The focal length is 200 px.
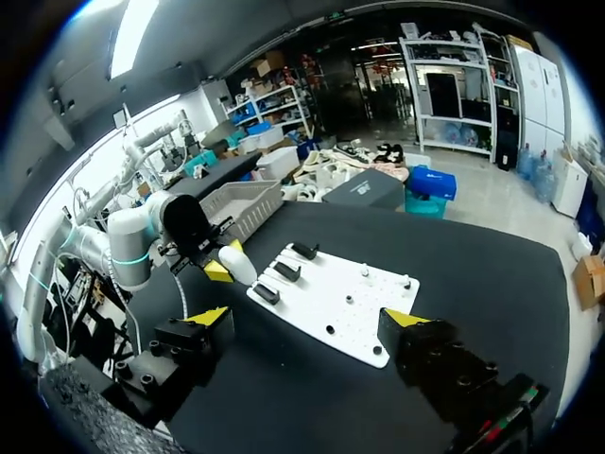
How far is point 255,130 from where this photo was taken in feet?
8.39

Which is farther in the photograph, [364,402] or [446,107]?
[446,107]

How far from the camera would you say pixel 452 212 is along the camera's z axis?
4.527ft

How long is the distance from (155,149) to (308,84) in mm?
2717

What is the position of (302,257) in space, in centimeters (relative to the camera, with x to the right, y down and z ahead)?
(-0.8, 4.3, 42.1)

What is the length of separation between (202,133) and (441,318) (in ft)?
16.09

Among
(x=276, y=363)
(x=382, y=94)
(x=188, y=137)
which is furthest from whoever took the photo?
(x=382, y=94)

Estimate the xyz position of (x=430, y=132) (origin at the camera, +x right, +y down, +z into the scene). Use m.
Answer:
(1.884, -1.595, 2.297)

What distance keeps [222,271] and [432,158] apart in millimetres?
2912

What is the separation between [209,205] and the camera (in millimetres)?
750

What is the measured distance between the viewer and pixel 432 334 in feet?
0.21

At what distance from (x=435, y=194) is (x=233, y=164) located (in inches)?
60.45

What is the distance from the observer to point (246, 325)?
0.34 m

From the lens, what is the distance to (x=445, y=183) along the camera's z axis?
40.40 inches

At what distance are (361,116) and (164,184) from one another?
162.48 inches

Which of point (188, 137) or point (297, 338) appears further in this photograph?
point (188, 137)

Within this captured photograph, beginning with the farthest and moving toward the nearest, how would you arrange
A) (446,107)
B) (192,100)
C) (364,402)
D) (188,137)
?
(192,100)
(446,107)
(188,137)
(364,402)

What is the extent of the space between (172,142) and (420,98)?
321.7 cm

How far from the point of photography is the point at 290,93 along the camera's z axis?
2.98 meters

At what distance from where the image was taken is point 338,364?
0.798ft

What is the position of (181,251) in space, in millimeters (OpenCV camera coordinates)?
(-192, 21, 265)

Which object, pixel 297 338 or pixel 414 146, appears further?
pixel 414 146

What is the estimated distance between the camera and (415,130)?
272.6 centimetres
